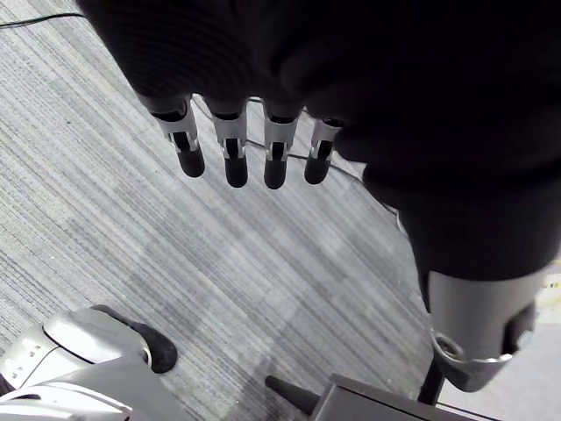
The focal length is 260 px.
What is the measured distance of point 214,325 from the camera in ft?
1.913

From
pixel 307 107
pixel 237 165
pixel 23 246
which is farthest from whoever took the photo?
pixel 23 246

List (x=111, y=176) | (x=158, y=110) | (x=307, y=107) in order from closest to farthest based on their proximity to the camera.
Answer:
1. (x=307, y=107)
2. (x=158, y=110)
3. (x=111, y=176)

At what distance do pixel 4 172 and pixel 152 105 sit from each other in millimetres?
625

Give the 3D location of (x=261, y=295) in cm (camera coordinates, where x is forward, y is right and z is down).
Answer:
(64.3, -6.2, 18.5)

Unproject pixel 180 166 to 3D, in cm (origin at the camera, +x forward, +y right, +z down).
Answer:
(63.3, -25.5, -12.5)

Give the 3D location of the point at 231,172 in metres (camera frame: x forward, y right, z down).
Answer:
(0.190, -0.040, -0.033)

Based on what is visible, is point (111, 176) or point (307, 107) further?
point (111, 176)

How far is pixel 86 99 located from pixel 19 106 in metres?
0.117

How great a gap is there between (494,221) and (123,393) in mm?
230

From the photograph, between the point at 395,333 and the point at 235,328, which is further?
the point at 395,333

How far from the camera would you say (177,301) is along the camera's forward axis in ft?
1.853

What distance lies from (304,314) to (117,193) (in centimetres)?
51.4

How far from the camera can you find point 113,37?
0.055 m

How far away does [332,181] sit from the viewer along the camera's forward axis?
0.821m

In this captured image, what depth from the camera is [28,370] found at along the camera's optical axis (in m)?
0.235

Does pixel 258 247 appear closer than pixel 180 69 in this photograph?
No

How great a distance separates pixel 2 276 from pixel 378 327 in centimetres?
84.3

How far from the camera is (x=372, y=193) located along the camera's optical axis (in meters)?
0.063

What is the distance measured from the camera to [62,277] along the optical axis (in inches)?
19.47

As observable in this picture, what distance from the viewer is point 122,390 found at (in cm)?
18.3

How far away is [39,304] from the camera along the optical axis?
471mm

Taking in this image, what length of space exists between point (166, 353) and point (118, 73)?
63.1 centimetres
